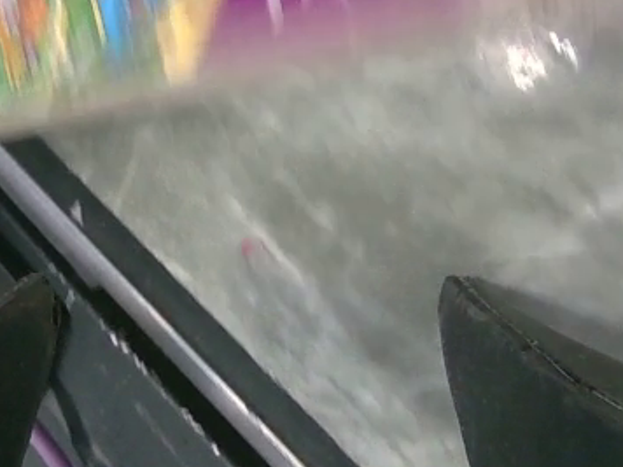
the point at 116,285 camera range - 236 millimetres.
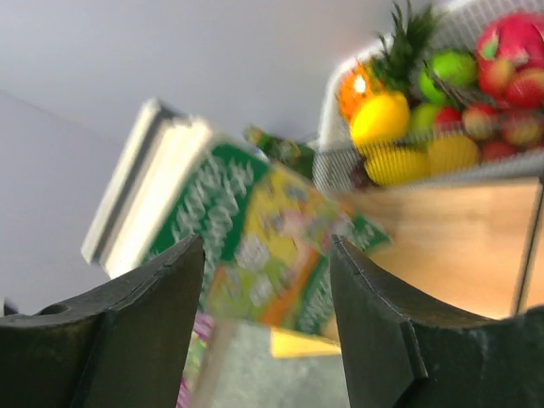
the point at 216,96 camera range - 716 millimetres.
